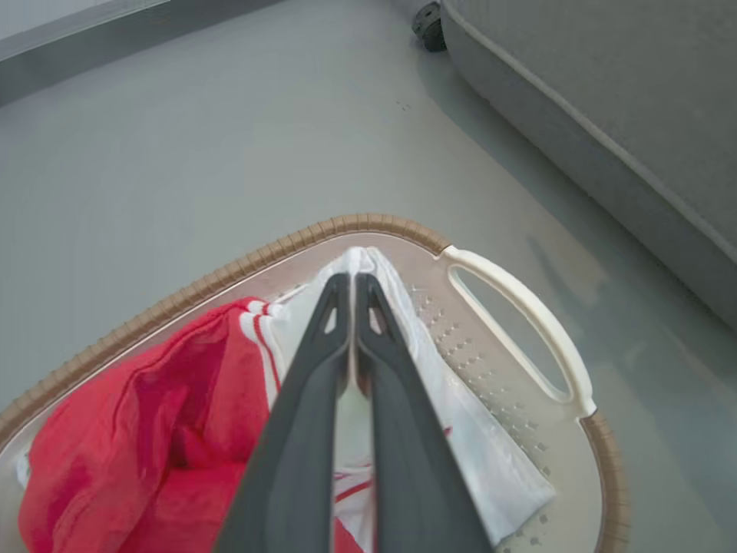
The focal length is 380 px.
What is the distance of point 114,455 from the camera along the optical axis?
14.6cm

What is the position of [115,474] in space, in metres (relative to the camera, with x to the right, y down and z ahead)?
(-0.105, 0.082, 0.146)

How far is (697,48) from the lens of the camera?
25.1 cm

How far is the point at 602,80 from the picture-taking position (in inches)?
12.22

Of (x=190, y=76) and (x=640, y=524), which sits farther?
(x=190, y=76)

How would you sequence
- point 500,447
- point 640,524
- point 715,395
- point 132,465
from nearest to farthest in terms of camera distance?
1. point 132,465
2. point 500,447
3. point 640,524
4. point 715,395

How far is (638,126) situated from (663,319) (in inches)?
8.44

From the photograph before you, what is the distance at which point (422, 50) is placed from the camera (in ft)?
1.72

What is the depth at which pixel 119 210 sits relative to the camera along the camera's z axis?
36.1 cm

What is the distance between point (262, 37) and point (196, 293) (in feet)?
1.48

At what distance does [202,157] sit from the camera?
1.314ft

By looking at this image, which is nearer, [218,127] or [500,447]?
[500,447]

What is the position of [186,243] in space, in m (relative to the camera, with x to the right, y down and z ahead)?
(-0.181, -0.033, 0.360)

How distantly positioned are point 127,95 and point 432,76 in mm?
393

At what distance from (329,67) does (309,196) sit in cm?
20.9

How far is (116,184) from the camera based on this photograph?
37.2cm

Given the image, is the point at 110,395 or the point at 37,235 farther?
the point at 37,235

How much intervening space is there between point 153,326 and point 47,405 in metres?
0.06

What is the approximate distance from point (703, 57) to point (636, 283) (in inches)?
9.34

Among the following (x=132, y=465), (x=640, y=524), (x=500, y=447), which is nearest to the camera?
(x=132, y=465)

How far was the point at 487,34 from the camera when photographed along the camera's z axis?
0.37m

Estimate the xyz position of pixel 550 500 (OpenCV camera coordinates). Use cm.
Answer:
(10.7, 13.2, 22.6)

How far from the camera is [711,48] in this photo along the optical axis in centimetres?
24.6
